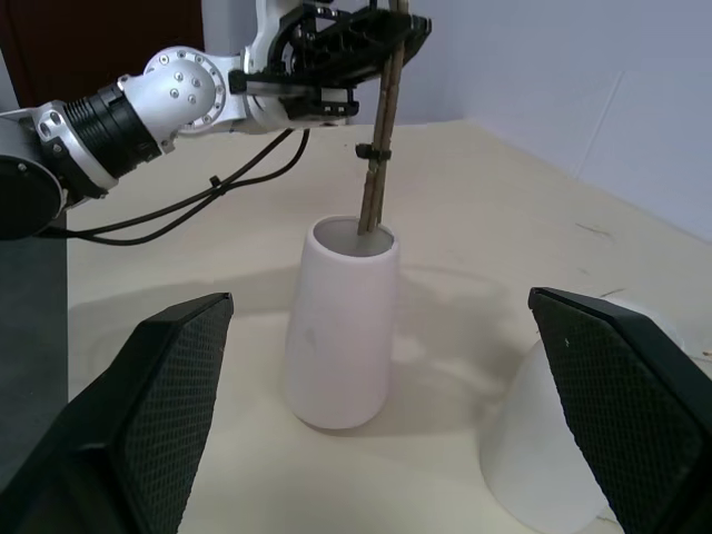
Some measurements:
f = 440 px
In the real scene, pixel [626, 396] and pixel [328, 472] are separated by 9.7 inches, point to point.
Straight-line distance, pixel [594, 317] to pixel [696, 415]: 0.9 inches.
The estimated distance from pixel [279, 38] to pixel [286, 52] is 0.3 inches.
